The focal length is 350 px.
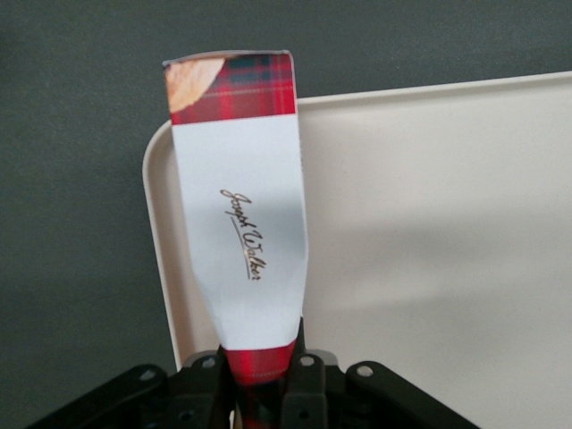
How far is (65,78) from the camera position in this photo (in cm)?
19.1

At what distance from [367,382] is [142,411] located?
0.07 meters

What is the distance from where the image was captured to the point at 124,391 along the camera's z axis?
10.1cm

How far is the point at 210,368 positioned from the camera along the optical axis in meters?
0.11

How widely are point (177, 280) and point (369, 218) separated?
0.399 ft

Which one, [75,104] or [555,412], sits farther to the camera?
[555,412]

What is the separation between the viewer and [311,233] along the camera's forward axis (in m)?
0.21

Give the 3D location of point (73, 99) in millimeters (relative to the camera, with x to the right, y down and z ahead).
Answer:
(-120, -67, 193)

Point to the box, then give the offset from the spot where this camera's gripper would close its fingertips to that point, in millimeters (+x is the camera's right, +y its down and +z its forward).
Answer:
[241, 214], offset (-3, -54, -52)

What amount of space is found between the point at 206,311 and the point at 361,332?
0.10m

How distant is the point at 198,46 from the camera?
19.5cm

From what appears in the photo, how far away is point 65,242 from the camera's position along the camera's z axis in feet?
0.66

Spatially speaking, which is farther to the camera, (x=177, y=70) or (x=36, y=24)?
(x=36, y=24)

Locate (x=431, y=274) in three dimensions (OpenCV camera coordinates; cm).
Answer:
(9.2, 3.6, 22.3)

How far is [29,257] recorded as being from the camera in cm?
20.1

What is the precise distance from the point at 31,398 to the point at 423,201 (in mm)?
271

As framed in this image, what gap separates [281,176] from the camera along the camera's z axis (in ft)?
0.36

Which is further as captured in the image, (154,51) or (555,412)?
(555,412)
